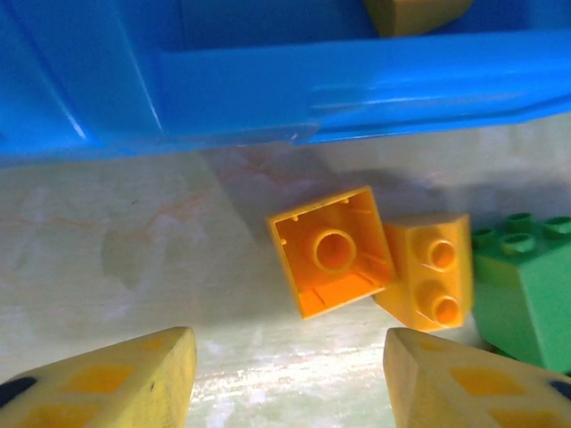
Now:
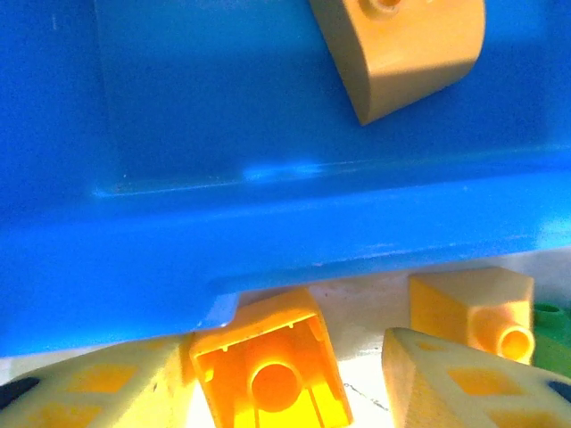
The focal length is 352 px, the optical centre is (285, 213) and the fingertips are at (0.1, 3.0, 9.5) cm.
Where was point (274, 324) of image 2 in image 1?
[333, 198]
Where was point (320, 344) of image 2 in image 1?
[370, 216]
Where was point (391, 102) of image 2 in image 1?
[410, 23]
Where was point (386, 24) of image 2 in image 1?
out of view
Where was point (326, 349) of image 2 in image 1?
[375, 219]
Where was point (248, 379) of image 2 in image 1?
[314, 245]
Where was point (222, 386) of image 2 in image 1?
[292, 252]
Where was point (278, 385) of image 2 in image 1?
[335, 253]
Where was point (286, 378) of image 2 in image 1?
[341, 247]
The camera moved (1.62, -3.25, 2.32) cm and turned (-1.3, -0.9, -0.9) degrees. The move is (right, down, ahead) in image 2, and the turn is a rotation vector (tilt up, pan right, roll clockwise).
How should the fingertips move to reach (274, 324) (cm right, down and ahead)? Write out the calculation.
Same point in image 1: (333, 198)
Lens distortion: small
Corrected for the turn = (333, 198) rotated by (1.3, 0.9, 0.9) degrees = (339, 191)
Shift in y = 191 - 324 = -133 px
Pixels from centre = 191 - 213 = -22 px
Depth = (focal length × move down - pixels from centre × move ahead) / shift = (352 × (-3.25) - (-22) × 2.32) / (-133) = (-1144 - (-51.04)) / (-133) = -1092.96 / (-133) = 8.2 cm
Right of the camera = (x - centre x) × depth / focal length = (274 - 285) × 8.2 / 352 = -0.3 cm
Down from the camera = (y - centre y) × depth / focal length = (324 - 213) × 8.2 / 352 = 2.6 cm
Offset = (right, down, depth) - fingertips = (-0.3, 2.6, 8.2) - (0.1, 3.0, 9.5) = (-0.4, -0.4, -1.3) cm
Between the fingers? yes
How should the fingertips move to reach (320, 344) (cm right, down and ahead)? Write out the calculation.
Same point in image 1: (370, 216)
Lens distortion: small
Corrected for the turn = (370, 216) rotated by (1.3, 0.9, 0.9) degrees = (376, 209)
Shift in y = 209 - 344 = -135 px
Pixels from centre = 209 - 213 = -4 px
Depth = (focal length × move down - pixels from centre × move ahead) / shift = (352 × (-3.25) - (-4) × 2.32) / (-135) = (-1144 - (-9.28)) / (-135) = -1134.72 / (-135) = 8.4 cm
Right of the camera = (x - centre x) × depth / focal length = (320 - 285) × 8.4 / 352 = 0.8 cm
Down from the camera = (y - centre y) × depth / focal length = (344 - 213) × 8.4 / 352 = 3.1 cm
Offset = (right, down, depth) - fingertips = (0.8, 3.1, 8.4) - (0.1, 3.0, 9.5) = (0.7, 0.1, -1.1) cm
Between the fingers? yes
